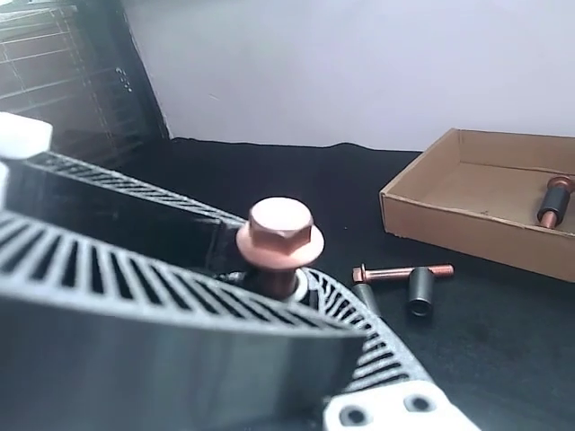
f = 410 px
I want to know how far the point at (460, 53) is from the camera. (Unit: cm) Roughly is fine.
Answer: 43 cm.
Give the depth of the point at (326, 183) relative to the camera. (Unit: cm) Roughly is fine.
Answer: 52 cm.
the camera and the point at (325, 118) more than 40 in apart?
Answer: No.
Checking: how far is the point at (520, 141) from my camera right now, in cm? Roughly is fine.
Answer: 42 cm.
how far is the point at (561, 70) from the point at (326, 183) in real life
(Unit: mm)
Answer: 267 mm.
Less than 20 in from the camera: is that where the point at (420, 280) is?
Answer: Yes.
